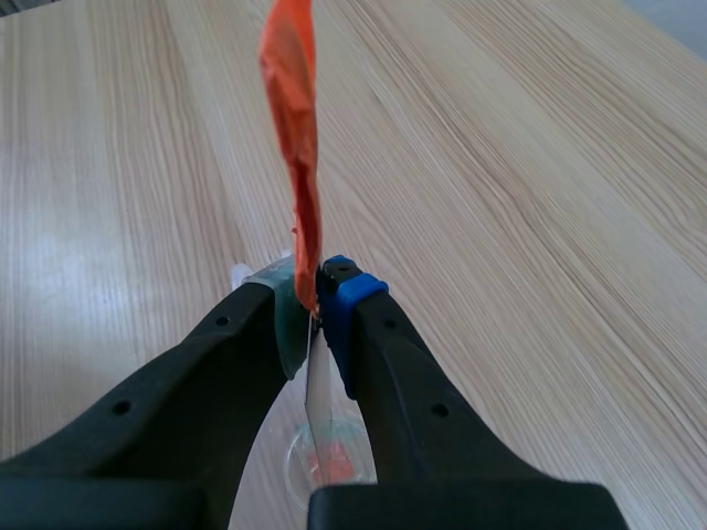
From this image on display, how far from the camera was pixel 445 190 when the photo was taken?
0.31 metres

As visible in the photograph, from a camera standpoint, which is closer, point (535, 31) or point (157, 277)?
point (157, 277)

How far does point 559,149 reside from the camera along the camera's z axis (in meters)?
0.32

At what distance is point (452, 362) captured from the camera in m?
0.24

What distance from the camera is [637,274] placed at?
260mm

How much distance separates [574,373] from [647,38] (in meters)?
0.32

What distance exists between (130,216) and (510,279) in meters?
0.27

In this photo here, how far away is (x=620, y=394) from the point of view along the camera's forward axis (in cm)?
22.6

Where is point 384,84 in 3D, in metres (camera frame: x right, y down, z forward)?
(0.021, -0.153, 0.370)

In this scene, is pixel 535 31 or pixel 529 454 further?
pixel 535 31

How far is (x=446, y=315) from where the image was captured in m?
0.26

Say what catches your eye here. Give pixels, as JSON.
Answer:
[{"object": "plate", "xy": [320, 407]}, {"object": "tag", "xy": [294, 144]}]

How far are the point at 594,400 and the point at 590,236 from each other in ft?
0.35

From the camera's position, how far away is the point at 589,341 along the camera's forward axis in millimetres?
242

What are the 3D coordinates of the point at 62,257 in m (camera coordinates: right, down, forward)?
(-0.211, -0.003, 0.302)

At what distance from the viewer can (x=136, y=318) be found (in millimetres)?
273

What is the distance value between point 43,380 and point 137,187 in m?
0.15

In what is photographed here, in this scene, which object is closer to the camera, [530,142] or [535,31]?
[530,142]
